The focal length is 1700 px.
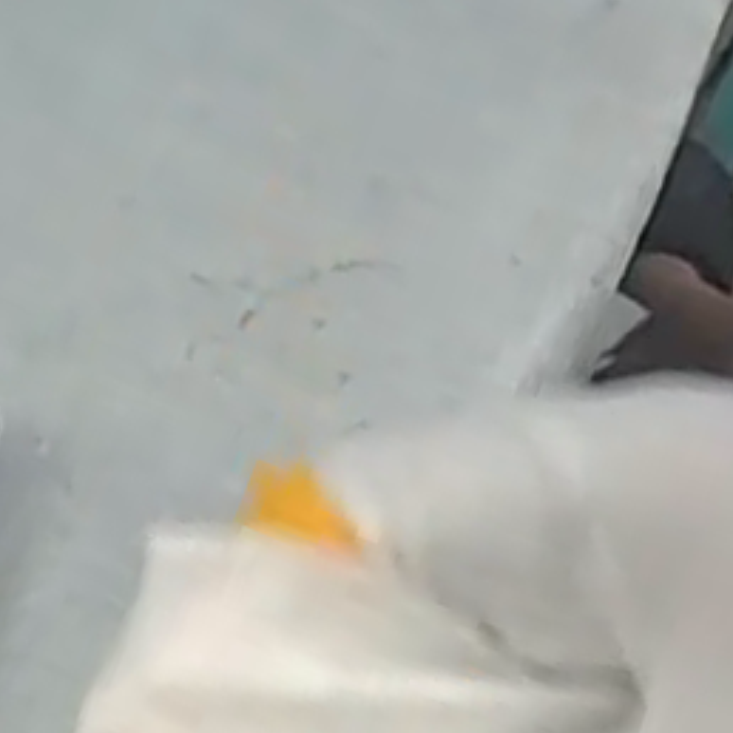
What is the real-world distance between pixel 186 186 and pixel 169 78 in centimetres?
3.0

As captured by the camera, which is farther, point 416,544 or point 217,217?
point 217,217

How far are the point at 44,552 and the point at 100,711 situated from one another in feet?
0.345

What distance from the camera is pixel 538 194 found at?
35.5cm

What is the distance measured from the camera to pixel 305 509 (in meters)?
0.200

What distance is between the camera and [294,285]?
0.334 meters

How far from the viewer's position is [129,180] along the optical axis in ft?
1.129

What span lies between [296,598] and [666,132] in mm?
202

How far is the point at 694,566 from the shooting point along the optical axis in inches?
7.76

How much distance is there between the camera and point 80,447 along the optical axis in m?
0.309

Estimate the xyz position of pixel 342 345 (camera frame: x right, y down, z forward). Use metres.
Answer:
(-0.005, -0.004, 0.328)

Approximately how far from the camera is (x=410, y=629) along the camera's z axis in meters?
0.199

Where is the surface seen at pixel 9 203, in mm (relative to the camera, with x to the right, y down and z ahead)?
(-72, -33, 337)

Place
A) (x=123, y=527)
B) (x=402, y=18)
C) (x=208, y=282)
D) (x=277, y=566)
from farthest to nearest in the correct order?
(x=402, y=18), (x=208, y=282), (x=123, y=527), (x=277, y=566)

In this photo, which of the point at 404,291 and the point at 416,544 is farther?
the point at 404,291

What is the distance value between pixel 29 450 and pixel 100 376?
0.020m

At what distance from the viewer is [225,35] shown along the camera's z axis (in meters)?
0.366

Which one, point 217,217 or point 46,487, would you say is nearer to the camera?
point 46,487

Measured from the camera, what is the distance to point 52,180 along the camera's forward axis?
342 millimetres

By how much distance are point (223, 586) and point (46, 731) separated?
0.317ft

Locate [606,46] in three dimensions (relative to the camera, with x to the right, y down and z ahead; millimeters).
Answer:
(52, -70, 378)

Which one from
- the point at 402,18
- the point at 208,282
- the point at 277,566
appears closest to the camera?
the point at 277,566
